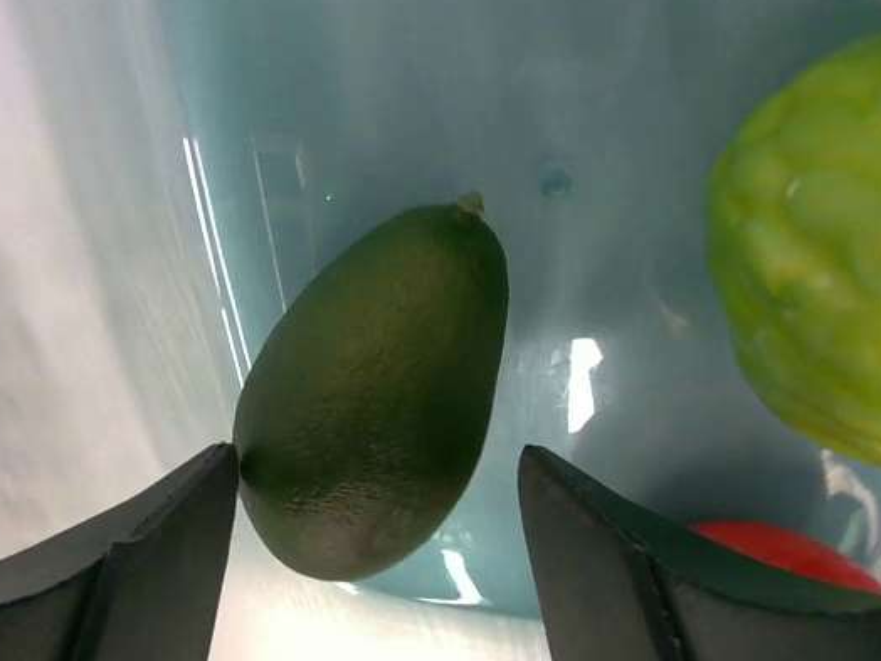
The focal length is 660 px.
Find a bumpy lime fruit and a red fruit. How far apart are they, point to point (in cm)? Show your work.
Bumpy lime fruit: pixel (811, 189), depth ≈ 9.8 cm
Red fruit: pixel (770, 544), depth ≈ 16.2 cm
Difference in the image plane ≈ 7.7 cm
Depth difference = 16.2 - 9.8 = 6.4 cm
Total distance = sqrt(difference in the image plane^2 + depth difference^2) = sqrt(7.7^2 + 6.4^2) = 10.0 cm
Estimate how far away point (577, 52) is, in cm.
14.3
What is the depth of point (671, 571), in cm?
7.8
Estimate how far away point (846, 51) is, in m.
0.110
